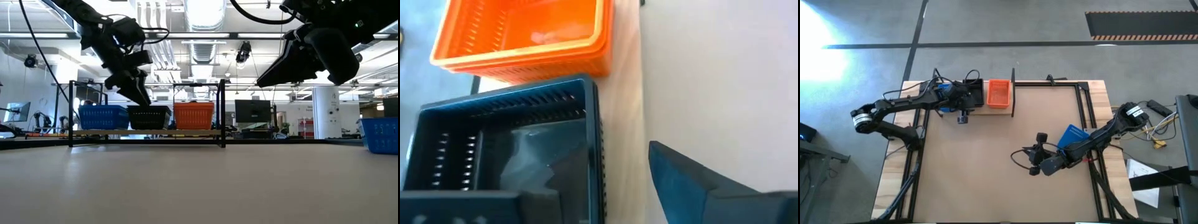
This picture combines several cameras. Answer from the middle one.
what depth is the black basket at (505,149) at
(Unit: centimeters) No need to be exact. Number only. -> 20
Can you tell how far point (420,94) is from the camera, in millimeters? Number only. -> 1493
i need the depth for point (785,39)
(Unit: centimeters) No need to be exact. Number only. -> 20
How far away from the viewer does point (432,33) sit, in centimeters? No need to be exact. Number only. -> 167
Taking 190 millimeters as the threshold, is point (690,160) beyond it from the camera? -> No.
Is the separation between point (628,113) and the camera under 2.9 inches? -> No.
